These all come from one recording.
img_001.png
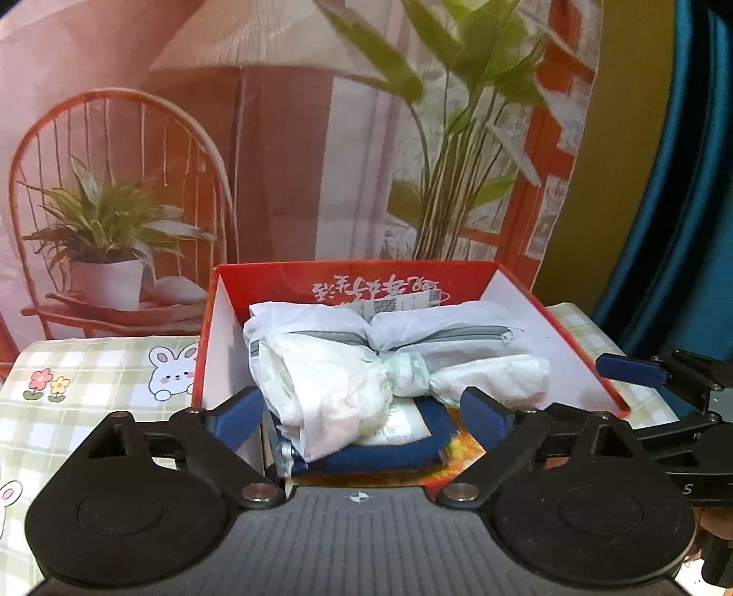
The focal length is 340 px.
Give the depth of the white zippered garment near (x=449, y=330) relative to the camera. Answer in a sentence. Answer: The image puts the white zippered garment near (x=449, y=330) at a depth of 31.4 centimeters.
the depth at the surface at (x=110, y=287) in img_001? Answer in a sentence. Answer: The camera sees the surface at (x=110, y=287) in img_001 at a depth of 43.6 centimeters.
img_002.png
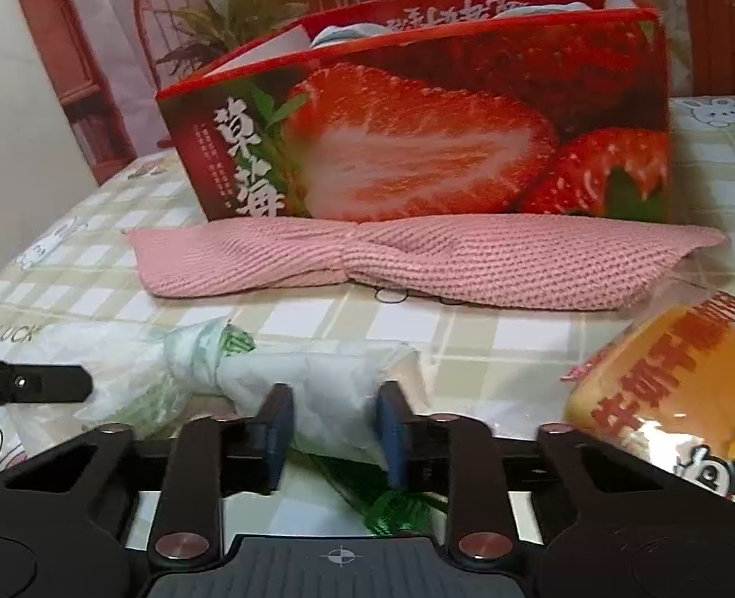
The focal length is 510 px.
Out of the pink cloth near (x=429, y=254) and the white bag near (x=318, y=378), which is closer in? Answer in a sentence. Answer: Comparing the pink cloth near (x=429, y=254) with the white bag near (x=318, y=378), the nearer to the camera is the white bag.
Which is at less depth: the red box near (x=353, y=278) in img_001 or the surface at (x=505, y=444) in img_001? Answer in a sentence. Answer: Between the surface at (x=505, y=444) in img_001 and the red box near (x=353, y=278) in img_001, the nearer to the camera turns out to be the surface at (x=505, y=444) in img_001.
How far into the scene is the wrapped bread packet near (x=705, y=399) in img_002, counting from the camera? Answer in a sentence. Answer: Along the camera's viewing axis, the wrapped bread packet near (x=705, y=399) in img_002 is 14.2 centimeters out.
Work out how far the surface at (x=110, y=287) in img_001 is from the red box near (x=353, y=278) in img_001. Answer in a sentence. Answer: The distance from the surface at (x=110, y=287) in img_001 to the red box near (x=353, y=278) in img_001 is 39.9 centimeters.
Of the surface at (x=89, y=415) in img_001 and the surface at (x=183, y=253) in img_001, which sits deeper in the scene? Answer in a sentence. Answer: Between the surface at (x=89, y=415) in img_001 and the surface at (x=183, y=253) in img_001, the object deeper in the scene is the surface at (x=183, y=253) in img_001.
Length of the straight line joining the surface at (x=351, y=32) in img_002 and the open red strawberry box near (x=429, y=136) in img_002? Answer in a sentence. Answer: distance from the surface at (x=351, y=32) in img_002 to the open red strawberry box near (x=429, y=136) in img_002 is roughly 17.8 centimeters
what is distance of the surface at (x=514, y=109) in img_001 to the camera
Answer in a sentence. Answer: The camera is separated from the surface at (x=514, y=109) in img_001 by 40.1 centimeters.
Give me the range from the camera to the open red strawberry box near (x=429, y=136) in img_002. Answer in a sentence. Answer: The distance from the camera to the open red strawberry box near (x=429, y=136) in img_002 is 26.9 centimeters.
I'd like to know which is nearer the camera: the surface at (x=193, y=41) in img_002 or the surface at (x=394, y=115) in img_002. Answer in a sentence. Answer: Between the surface at (x=193, y=41) in img_002 and the surface at (x=394, y=115) in img_002, the one more in the foreground is the surface at (x=394, y=115) in img_002.
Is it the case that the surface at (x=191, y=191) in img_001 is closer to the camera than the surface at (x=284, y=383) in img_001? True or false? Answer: false
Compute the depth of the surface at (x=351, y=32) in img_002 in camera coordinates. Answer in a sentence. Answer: Measured from the camera, the surface at (x=351, y=32) in img_002 is 38.3 centimeters away.
